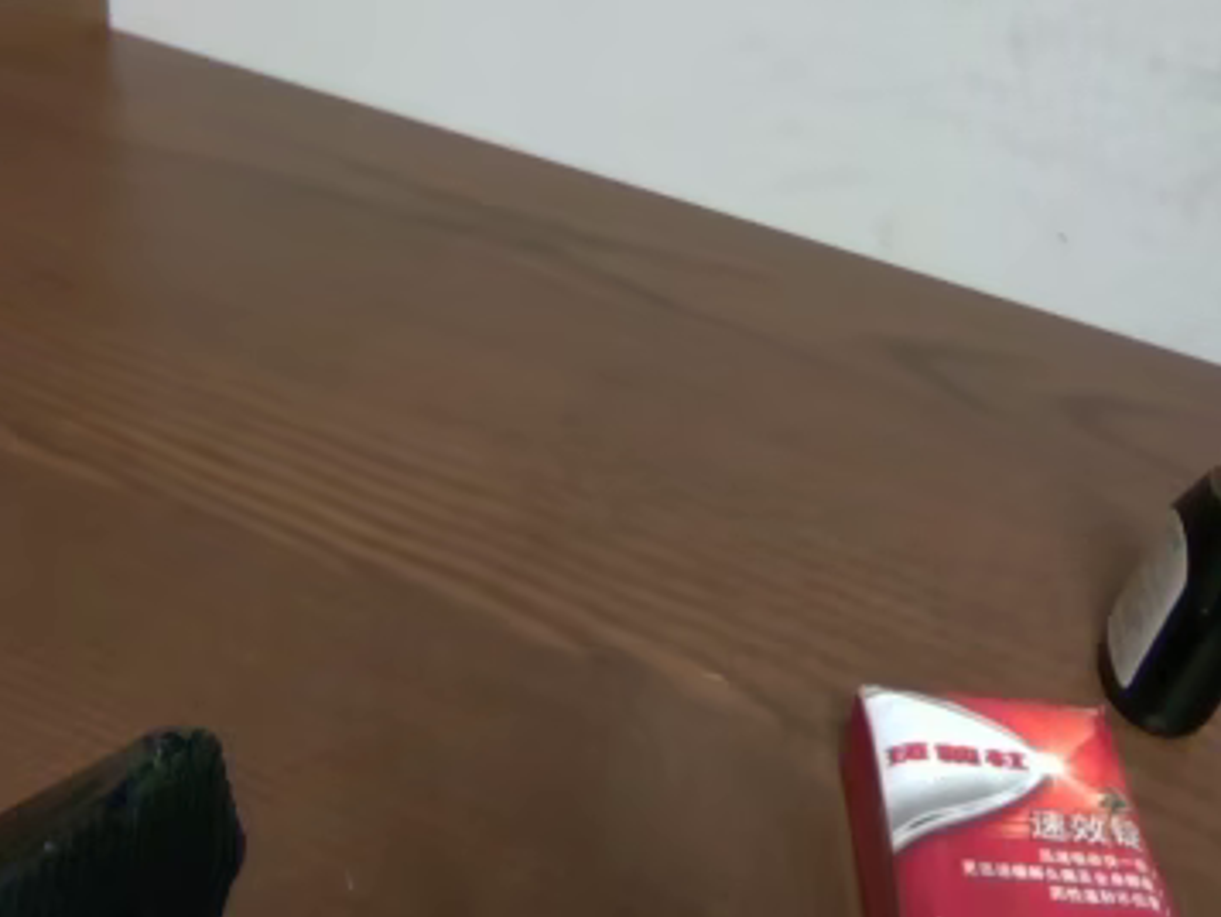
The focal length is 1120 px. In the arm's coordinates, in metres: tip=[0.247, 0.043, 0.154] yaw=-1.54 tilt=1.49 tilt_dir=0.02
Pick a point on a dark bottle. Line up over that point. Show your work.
Dark bottle: at (1202, 593)
Where the gripper would land: below the image
Error right in the image ≈ 0.167 m
Error up in the image ≈ 0.189 m
Image right, in the arm's axes = (cos(yaw), sin(yaw)) = (cos(-1.54), sin(-1.54)) = (0.031, -1.000)
Image up, in the arm's axes = (-sin(yaw), cos(yaw)) = (1.000, 0.031)
Move = error right · image right + error up · image up = 0.167 · (0.031, -1.000) + 0.189 · (1.000, 0.031) = (0.194, -0.161) m
New position = tip + move = (0.247, 0.043) + (0.194, -0.161) = (0.441, -0.118) m
Length of the move = √(0.194² + (-0.161)²) = 0.252 m
Already lined up (within 0.02 m)? 0.252 ≥ 0.02, so no
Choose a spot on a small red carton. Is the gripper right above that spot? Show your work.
Small red carton: at (1014, 884)
Where the gripper would land: below the image
Error right in the image ≈ 0.094 m
Error up in the image ≈ 0.092 m
Image right, in the arm's axes = (cos(yaw), sin(yaw)) = (cos(-1.54), sin(-1.54)) = (0.031, -1.000)
Image up, in the arm's axes = (-sin(yaw), cos(yaw)) = (1.000, 0.031)
Move = error right · image right + error up · image up = 0.094 · (0.031, -1.000) + 0.092 · (1.000, 0.031) = (0.095, -0.091) m
New position = tip + move = (0.247, 0.043) + (0.095, -0.091) = (0.342, -0.048) m
Length of the move = √(0.095² + (-0.091)²) = 0.132 m
Lined up (within 0.02 m)? 0.132 ≥ 0.02, so no
